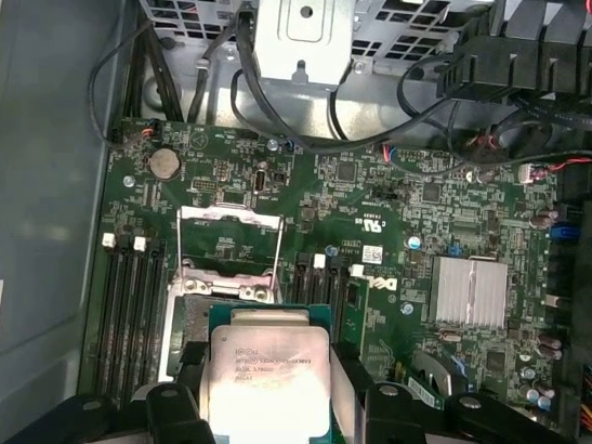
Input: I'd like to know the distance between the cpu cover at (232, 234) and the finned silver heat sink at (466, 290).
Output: 15.5 cm
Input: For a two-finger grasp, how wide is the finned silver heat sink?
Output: 4.7 cm
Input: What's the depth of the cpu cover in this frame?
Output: 28.9 cm
